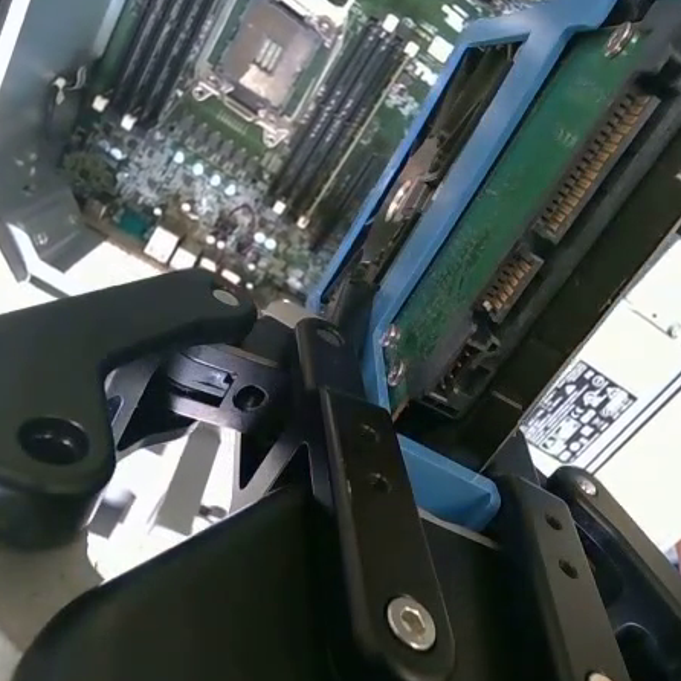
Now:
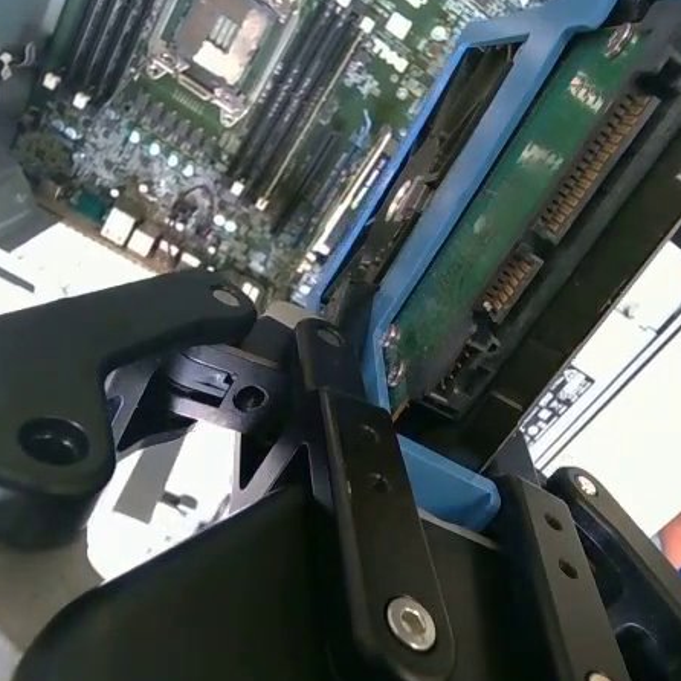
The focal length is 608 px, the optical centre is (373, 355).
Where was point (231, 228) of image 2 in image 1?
[271, 245]
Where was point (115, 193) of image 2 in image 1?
[158, 211]
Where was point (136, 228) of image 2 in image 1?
[179, 246]
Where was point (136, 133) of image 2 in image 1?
[180, 153]
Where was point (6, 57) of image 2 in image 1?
[61, 82]
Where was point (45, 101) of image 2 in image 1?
[91, 122]
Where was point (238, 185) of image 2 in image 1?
[280, 204]
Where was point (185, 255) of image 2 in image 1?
[225, 272]
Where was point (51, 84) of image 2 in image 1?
[100, 106]
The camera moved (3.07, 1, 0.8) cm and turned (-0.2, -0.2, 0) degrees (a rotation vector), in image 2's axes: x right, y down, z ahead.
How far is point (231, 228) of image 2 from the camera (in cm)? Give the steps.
Same point in image 1: (271, 245)
Lens distortion: small
With the camera's turn undone = (271, 245) rotated by (0.2, 0.2, 0) degrees = (273, 243)
Disparity in x = 273 - 231 = 42 px
Pixels from centre = 273 - 373 = -100 px
Depth = (focal length * move right - pixels from centre * move ahead) / disparity = (608 * 3.07 - (-100) * 0.8) / 42 = (1866.56 - (-80)) / 42 = 1946.56 / 42 = 46.3 cm
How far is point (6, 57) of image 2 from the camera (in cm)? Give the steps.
Same point in image 1: (61, 82)
Lens distortion: small
With the camera's turn undone = (61, 82) rotated by (0.2, 0.2, 0) degrees = (63, 80)
Disparity in x = 63 - 6 = 57 px
Pixels from centre = 63 - 373 = -310 px
Depth = (focal length * move right - pixels from centre * move ahead) / disparity = (608 * 3.07 - (-310) * 0.8) / 57 = (1866.56 - (-248)) / 57 = 2114.56 / 57 = 37.1 cm
